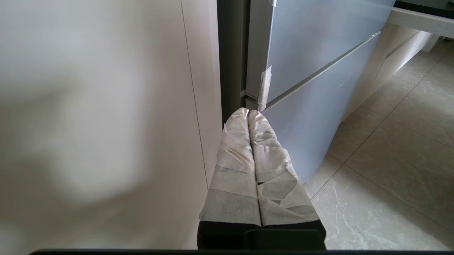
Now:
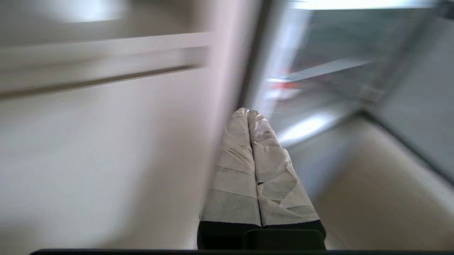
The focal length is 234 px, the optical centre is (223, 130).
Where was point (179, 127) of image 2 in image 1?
[167, 26]
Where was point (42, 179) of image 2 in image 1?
[30, 81]
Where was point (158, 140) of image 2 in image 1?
[147, 41]
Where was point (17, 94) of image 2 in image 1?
out of view
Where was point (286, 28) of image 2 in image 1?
out of view
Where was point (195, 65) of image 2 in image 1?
out of view
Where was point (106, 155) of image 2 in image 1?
[94, 55]
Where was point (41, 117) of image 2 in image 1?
out of view
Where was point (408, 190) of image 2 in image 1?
[419, 119]
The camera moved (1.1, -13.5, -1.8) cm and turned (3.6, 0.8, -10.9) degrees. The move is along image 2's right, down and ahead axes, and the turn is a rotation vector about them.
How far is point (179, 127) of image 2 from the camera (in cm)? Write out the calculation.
Same point in image 1: (167, 26)
Lens distortion: small
Corrected for the turn = (167, 26) rotated by (-3.6, -0.8, 10.9) degrees = (184, 34)
Parallax in y = 34 - 127 = -93 px
Pixels from centre = 34 - 130 = -96 px
Depth = (focal length * move down - pixels from centre * move ahead) / parallax = (234 * (-13.5) - (-96) * (-1.8)) / (-93) = (-3159 - 172.8) / (-93) = -3331.8 / (-93) = 35.8 cm
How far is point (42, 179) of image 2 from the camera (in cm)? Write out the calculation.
Same point in image 1: (30, 81)
Lens distortion: small
Corrected for the turn = (30, 81) rotated by (-3.6, -0.8, 10.9) degrees = (39, 60)
Parallax in y = 60 - 179 = -119 px
Pixels from centre = 60 - 130 = -70 px
Depth = (focal length * move down - pixels from centre * move ahead) / parallax = (234 * (-13.5) - (-70) * (-1.8)) / (-119) = (-3159 - 126) / (-119) = -3285 / (-119) = 27.6 cm
